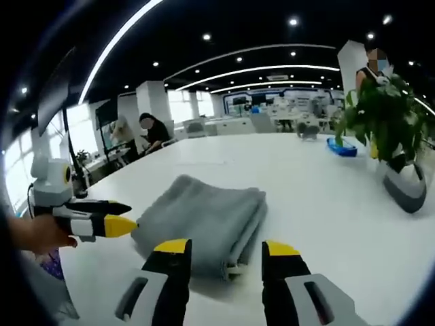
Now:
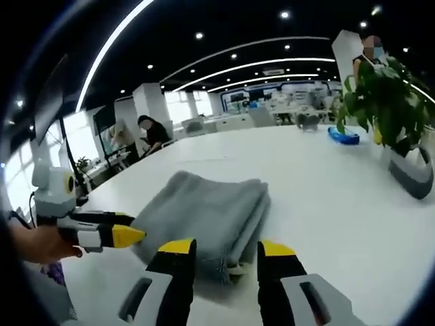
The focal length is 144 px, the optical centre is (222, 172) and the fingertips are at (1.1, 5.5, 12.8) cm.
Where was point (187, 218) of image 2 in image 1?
[191, 221]
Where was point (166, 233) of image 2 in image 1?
[170, 234]
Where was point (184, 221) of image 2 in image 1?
[188, 224]
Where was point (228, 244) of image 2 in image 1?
[228, 246]
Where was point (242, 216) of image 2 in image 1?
[241, 222]
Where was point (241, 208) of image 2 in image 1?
[240, 215]
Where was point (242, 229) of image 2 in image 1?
[241, 234]
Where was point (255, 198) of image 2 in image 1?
[253, 206]
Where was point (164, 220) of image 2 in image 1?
[168, 222]
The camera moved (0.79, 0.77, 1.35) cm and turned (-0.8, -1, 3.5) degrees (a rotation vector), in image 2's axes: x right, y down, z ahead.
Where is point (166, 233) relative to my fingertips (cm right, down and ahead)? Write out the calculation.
In image 1: (170, 234)
Lens distortion: too large to triangulate
Estimated depth: about 15.8 cm
Right of the camera: about -7.0 cm
Down from the camera: about 7.5 cm
Offset = (right, down, depth) - fingertips = (-7.0, 7.5, 15.8) - (1.1, 5.5, 12.8) = (-8.1, 2.0, 3.0) cm
Is that point where the fingertips would close? no
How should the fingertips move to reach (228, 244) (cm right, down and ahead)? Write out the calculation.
In image 1: (228, 246)
Lens distortion: small
Without the rotation = (228, 246) rotated by (0.8, 1, -3.5) degrees = (235, 243)
Disparity in x = 235 - 228 = 7 px, too small to triangulate
Estimated depth: about 12.9 cm
Right of the camera: about 0.5 cm
Down from the camera: about 7.0 cm
Offset = (right, down, depth) - fingertips = (0.5, 7.0, 12.9) - (1.1, 5.5, 12.8) = (-0.6, 1.5, 0.1) cm
Is that point where the fingertips would close? maybe
